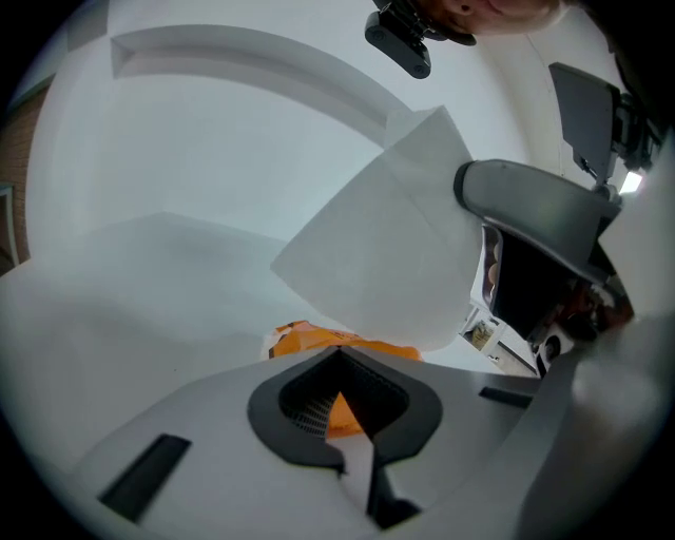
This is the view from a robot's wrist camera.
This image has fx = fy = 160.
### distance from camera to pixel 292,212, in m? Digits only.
0.661

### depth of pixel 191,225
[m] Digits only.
0.474

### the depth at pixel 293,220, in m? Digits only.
0.677

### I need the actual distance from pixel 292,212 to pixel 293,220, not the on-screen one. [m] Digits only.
0.038

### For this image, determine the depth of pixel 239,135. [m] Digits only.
0.455

